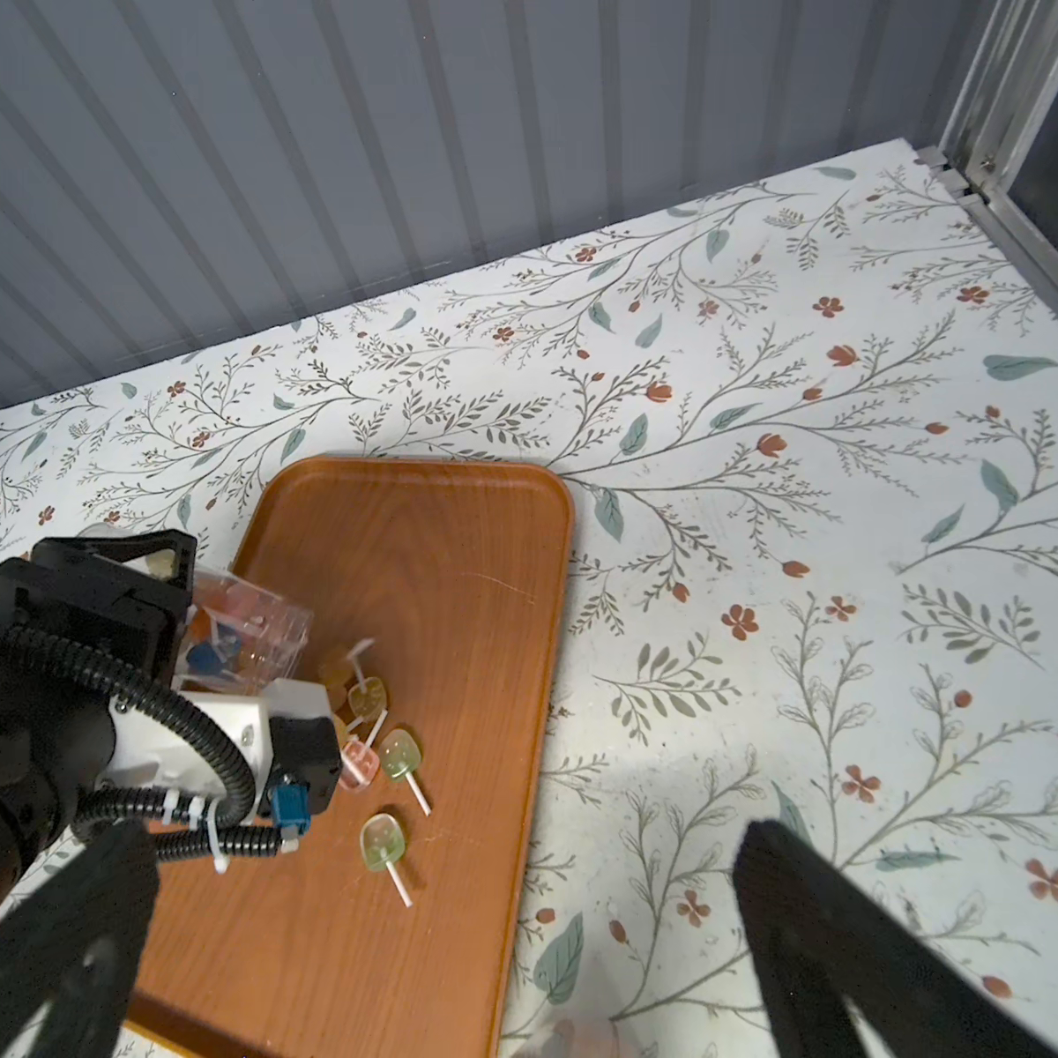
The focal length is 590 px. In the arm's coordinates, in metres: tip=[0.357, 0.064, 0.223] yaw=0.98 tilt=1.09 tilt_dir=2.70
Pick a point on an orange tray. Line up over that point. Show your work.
Orange tray: pixel (289, 960)
Going straight down, the gripper lands at: (582, 926)
Error right in the image ≈ -0.139 m
Error up in the image ≈ -0.012 m
Image right, in the arm's axes = (cos(yaw), sin(yaw)) = (cos(0.98), sin(0.98)) = (0.557, 0.830)
Image up, in the arm's axes = (-sin(yaw), cos(yaw)) = (-0.830, 0.557)
Move = error right * image right + error up * image up = -0.139 * (0.557, 0.830) + (-0.012) * (-0.830, 0.557) = (-0.067, -0.122) m
New position = tip + move = (0.357, 0.064) + (-0.067, -0.122) = (0.290, -0.058) m
Length of the move = sqrt((-0.067)^2 + (-0.122)^2) = 0.139 m
Already lined up (within 0.02 m)? 0.139 >= 0.02, so no
